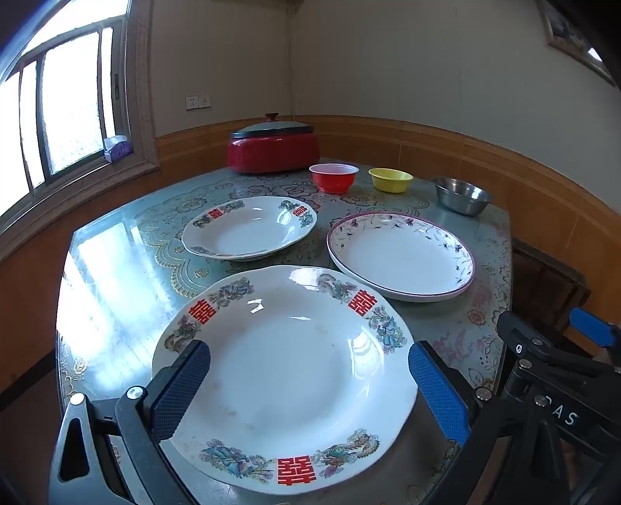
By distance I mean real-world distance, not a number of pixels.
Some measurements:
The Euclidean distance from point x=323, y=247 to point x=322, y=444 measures 271mm.
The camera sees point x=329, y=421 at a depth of 145mm.
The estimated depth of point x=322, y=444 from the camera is 121mm.
